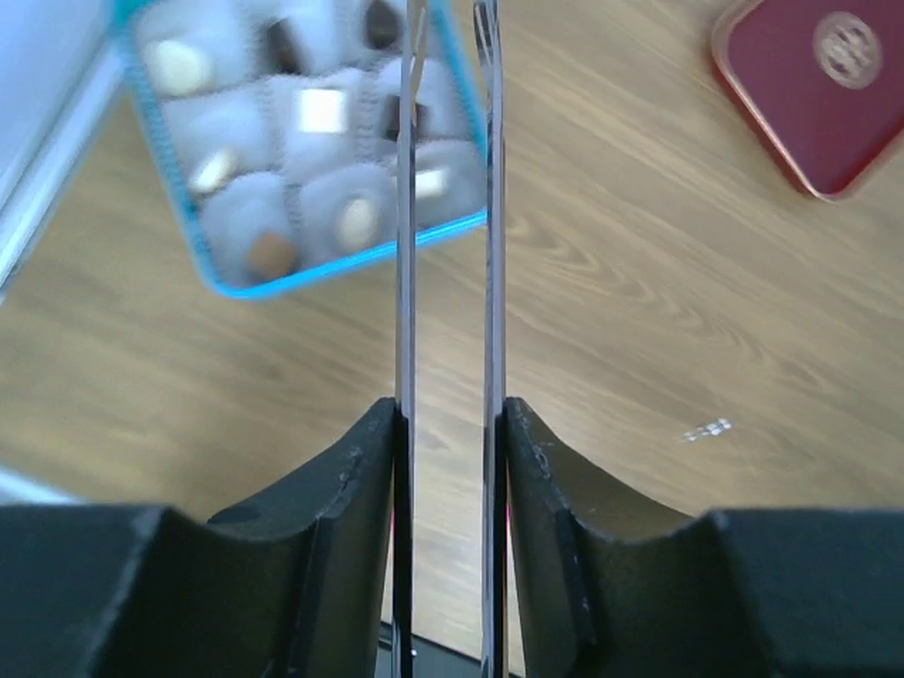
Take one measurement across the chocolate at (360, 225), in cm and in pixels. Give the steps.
Physical span ≈ 2.6 cm
Edges: (338, 225), (377, 225)
Span in the image = 377 − 338 = 39 px
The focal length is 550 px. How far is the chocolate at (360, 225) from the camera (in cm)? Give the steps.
Depth = focal length × physical span ÷ span in the image = 550 × 2.6 ÷ 39 = 36.7 cm
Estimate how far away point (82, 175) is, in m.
0.346
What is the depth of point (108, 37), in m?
0.349
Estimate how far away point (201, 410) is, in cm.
36.2
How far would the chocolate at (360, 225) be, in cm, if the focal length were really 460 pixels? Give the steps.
Depth = focal length × physical span ÷ span in the image = 460 × 2.6 ÷ 39 = 30.7 cm
